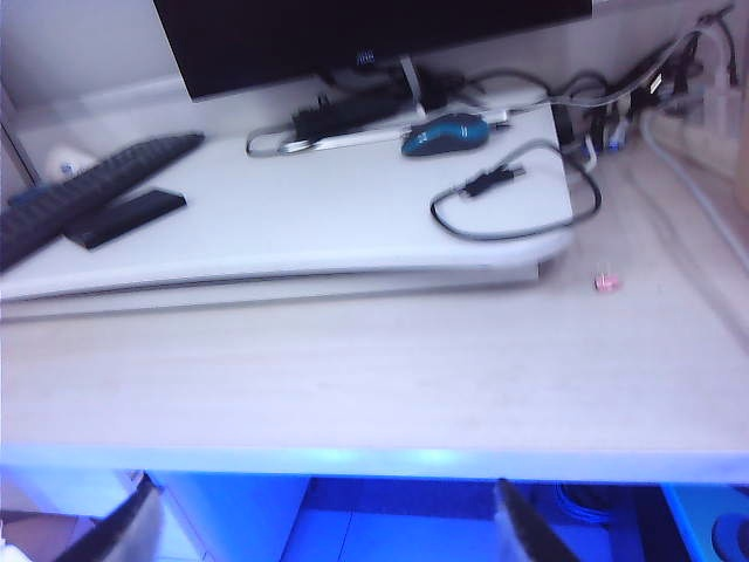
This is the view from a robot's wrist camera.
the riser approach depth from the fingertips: 37 cm
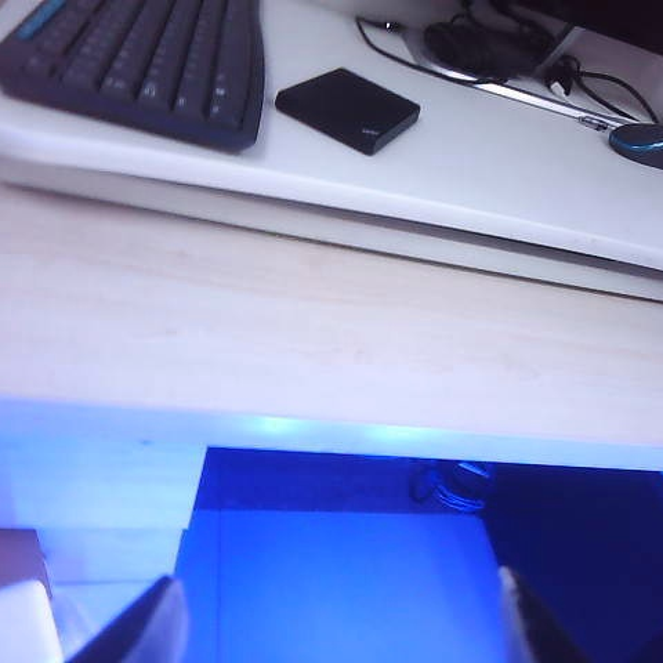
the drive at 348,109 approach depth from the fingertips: 43 cm
